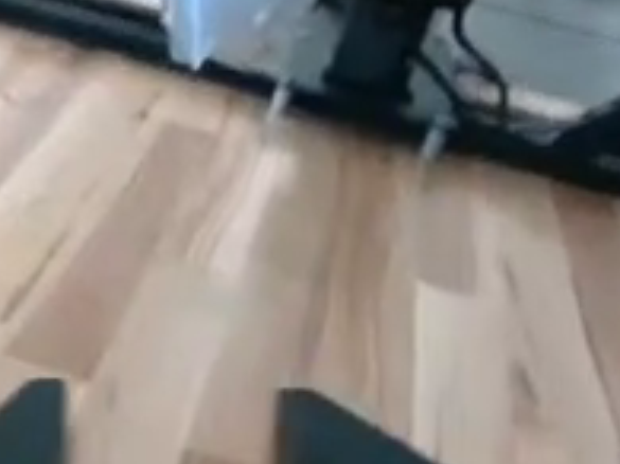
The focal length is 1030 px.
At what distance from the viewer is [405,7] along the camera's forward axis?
0.73m

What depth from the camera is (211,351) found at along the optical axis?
1.503ft

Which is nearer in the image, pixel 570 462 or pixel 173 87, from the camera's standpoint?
pixel 570 462

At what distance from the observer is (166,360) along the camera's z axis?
44.0cm

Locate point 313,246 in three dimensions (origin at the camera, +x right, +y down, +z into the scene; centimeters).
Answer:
(-0.1, 0.8, 57.2)

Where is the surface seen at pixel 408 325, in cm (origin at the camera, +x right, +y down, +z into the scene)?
(4.5, 4.6, 52.9)

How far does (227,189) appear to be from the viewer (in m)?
0.61

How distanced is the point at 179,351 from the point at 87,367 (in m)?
0.05

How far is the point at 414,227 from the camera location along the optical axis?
0.63 m

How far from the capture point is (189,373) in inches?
17.26

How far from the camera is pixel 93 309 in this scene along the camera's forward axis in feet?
1.50

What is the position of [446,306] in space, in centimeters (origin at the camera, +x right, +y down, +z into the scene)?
(6.6, 3.9, 55.7)

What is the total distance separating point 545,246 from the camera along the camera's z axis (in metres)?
0.66

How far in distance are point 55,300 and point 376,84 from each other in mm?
361

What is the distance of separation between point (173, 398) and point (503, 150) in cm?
40.1

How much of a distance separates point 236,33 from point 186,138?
1.299 feet

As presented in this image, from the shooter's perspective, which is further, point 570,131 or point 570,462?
point 570,131

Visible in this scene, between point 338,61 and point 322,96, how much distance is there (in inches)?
1.19

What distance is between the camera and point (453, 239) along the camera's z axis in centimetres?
62.9

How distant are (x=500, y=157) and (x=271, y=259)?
26.3 centimetres
